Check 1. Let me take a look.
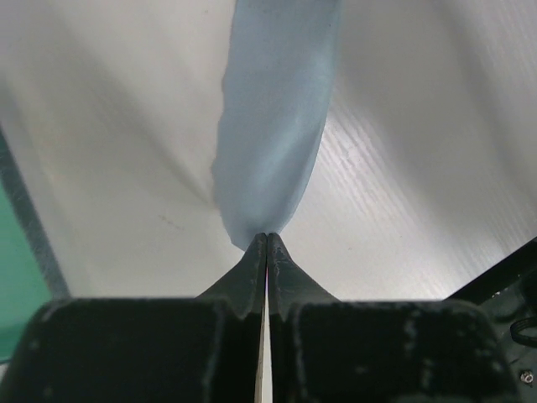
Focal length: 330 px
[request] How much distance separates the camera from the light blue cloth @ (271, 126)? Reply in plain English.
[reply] Looks like 0.182 m.
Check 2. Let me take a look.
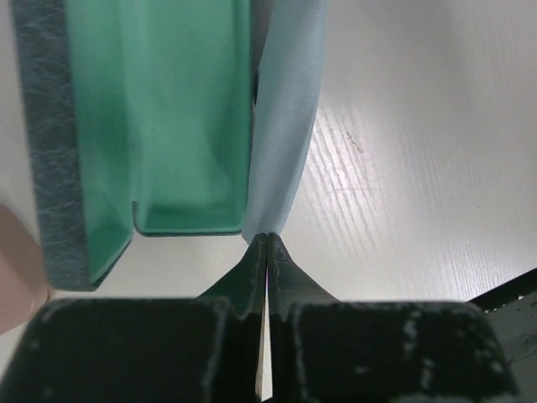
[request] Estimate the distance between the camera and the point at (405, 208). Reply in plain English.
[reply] 0.235 m from the camera.
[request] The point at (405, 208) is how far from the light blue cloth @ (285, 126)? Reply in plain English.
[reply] ~0.121 m
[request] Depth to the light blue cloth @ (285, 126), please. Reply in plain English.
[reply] Its depth is about 0.166 m.
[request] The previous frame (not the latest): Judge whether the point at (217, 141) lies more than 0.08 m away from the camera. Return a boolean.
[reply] true
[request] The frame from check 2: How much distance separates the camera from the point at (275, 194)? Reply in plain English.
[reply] It's about 0.174 m away.
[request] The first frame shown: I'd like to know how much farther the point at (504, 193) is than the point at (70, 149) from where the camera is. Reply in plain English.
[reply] By about 0.038 m.
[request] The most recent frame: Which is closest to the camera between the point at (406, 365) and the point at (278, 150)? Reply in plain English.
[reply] The point at (406, 365), I think.
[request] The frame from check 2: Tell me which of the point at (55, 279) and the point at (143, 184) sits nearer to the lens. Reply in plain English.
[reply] the point at (55, 279)
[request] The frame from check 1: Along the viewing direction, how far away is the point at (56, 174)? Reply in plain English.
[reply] 0.183 m.
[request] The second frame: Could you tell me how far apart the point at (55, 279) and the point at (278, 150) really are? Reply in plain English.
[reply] Looks like 0.112 m.
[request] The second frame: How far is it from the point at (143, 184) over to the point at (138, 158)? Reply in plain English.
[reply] About 0.015 m.
